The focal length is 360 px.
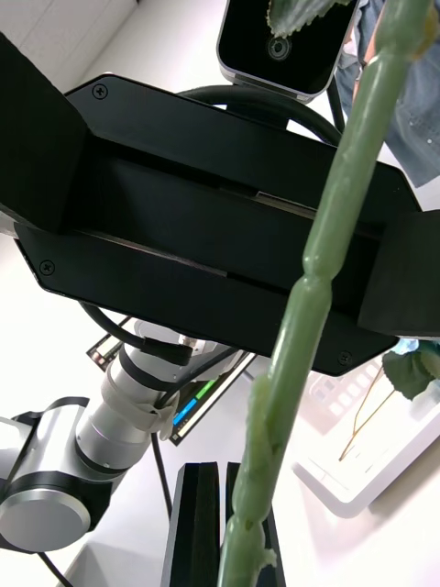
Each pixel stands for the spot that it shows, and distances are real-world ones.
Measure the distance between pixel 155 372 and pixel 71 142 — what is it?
0.743 ft

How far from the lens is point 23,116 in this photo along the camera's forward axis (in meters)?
0.073

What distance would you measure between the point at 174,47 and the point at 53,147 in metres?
2.621

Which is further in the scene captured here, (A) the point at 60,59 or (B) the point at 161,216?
(A) the point at 60,59

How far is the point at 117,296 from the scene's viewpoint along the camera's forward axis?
0.337 feet

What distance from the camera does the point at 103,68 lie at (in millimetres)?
2291

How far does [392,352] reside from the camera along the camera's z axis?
53.5cm

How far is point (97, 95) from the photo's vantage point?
100mm

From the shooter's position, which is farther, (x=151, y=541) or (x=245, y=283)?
(x=151, y=541)

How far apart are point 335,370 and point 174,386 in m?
0.217

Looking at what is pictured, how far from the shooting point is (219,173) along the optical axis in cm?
10.1

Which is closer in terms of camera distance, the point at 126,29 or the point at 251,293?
the point at 251,293

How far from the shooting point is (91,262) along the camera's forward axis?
102 millimetres

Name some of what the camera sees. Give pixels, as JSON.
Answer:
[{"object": "stem", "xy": [311, 302]}]

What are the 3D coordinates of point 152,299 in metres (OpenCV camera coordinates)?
(-0.018, 0.001, 0.103)

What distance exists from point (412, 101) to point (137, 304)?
134.4 cm

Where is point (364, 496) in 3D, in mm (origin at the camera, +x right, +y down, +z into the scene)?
(184, 250, 441)

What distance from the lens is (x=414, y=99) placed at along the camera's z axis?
1.108 m
